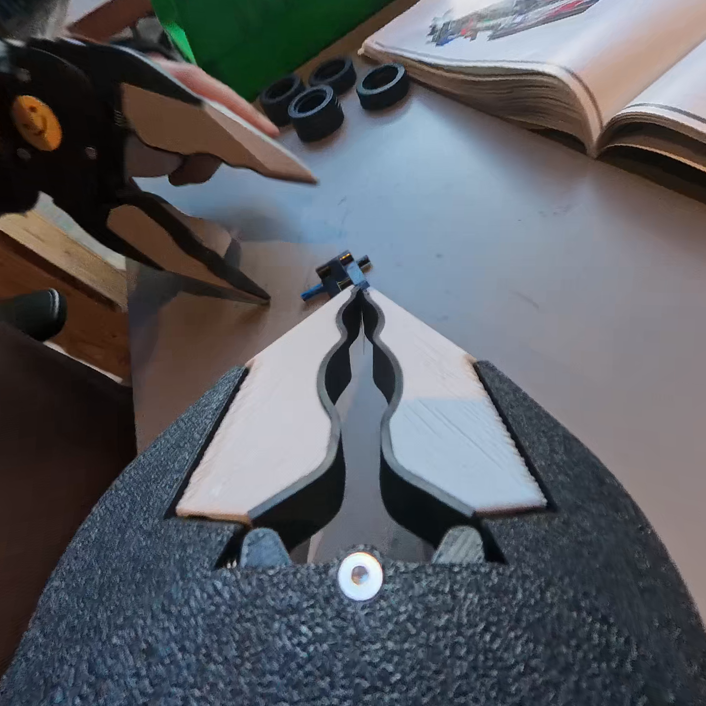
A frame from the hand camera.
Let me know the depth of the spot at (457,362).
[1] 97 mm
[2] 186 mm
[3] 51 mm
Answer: 1
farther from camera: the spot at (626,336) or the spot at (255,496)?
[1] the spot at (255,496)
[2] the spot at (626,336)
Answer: 2
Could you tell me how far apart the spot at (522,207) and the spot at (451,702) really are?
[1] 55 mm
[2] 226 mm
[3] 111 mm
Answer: 2
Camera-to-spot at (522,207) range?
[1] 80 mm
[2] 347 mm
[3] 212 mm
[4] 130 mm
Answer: 3
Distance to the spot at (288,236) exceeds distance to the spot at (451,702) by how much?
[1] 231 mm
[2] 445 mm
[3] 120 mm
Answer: 1
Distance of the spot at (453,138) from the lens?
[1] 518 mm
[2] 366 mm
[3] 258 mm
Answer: 3
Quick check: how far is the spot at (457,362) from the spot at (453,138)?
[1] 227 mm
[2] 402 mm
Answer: 1
